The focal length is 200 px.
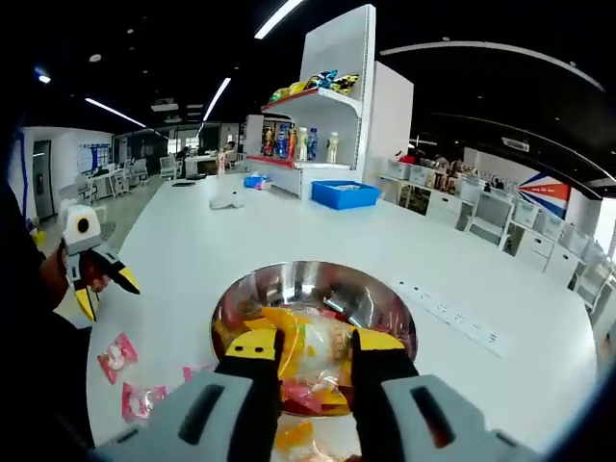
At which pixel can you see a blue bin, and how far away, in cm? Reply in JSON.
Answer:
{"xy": [344, 194], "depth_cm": 81.1}

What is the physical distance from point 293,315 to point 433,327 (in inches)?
11.42

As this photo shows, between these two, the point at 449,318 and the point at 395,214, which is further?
the point at 395,214

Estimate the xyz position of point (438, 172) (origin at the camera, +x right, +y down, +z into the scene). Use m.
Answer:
(1.412, -0.688, 1.989)

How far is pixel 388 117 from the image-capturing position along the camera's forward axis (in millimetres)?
2528

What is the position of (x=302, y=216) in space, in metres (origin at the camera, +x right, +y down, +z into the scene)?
(-0.050, -0.056, 0.718)

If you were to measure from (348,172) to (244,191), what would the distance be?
565mm

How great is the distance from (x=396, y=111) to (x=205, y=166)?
16.619ft

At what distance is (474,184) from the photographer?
154.3 centimetres

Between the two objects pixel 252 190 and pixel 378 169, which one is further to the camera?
pixel 378 169

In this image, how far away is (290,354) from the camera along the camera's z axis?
82 millimetres

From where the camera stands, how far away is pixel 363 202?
0.899 metres

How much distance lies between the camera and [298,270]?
0.264m

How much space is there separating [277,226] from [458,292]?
52.3cm

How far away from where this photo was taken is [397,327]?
18.3 cm

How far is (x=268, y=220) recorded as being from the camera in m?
0.642

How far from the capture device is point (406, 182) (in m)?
2.330

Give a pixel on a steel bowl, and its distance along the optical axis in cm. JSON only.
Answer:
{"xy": [385, 308], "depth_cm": 21.2}

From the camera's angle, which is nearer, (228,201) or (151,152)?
(228,201)
